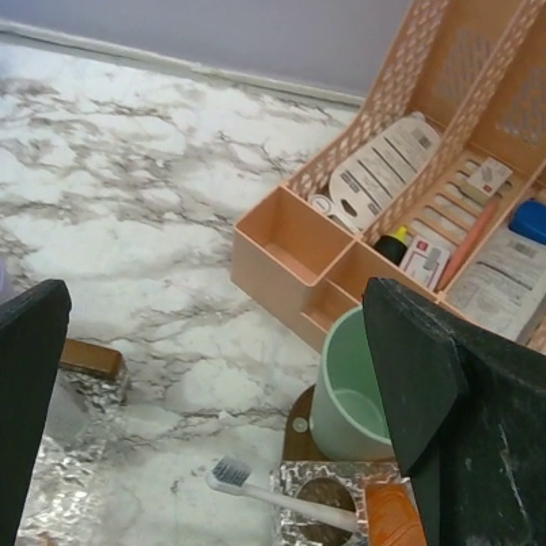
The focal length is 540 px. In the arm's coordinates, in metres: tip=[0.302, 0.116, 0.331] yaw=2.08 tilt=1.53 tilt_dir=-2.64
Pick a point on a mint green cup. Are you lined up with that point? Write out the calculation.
Mint green cup: pixel (348, 420)
Where the gripper would land if lowered straight down: (210, 500)
Gap right in the picture ~ 0.074 m
Gap up in the picture ~ 0.013 m
Picture right, in the arm's axes = (cos(yaw), sin(yaw)) = (cos(2.08), sin(2.08)) = (-0.487, 0.873)
Picture up, in the arm's axes = (-sin(yaw), cos(yaw)) = (-0.873, -0.487)
Move = gap right * picture right + gap up * picture up = 0.074 * (-0.487, 0.873) + 0.013 * (-0.873, -0.487) = (-0.047, 0.058) m
Target = tip + move = (0.302, 0.116) + (-0.047, 0.058) = (0.255, 0.174) m
Length of the move = sqrt((-0.047)**2 + 0.058**2) = 0.075 m
Lined up (within 0.02 m)? 0.075 >= 0.02, so no
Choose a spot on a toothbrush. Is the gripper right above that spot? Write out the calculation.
Toothbrush: pixel (230, 474)
Where the gripper would land if lowered straight down: (210, 500)
Gap right in the picture ~ 0.009 m
Gap up in the picture ~ -0.015 m (measured in the arm's xy plane; from this camera angle, the point appears above the landing spot)
Picture right, in the arm's axes = (cos(yaw), sin(yaw)) = (cos(2.08), sin(2.08)) = (-0.487, 0.873)
Picture up, in the arm's axes = (-sin(yaw), cos(yaw)) = (-0.873, -0.487)
Move = gap right * picture right + gap up * picture up = 0.009 * (-0.487, 0.873) + (-0.015) * (-0.873, -0.487) = (0.009, 0.015) m
Target = tip + move = (0.302, 0.116) + (0.009, 0.015) = (0.311, 0.131) m
Length of the move = sqrt(0.009**2 + 0.015**2) = 0.017 m
Lined up (within 0.02 m)? 0.017 < 0.02, so yes
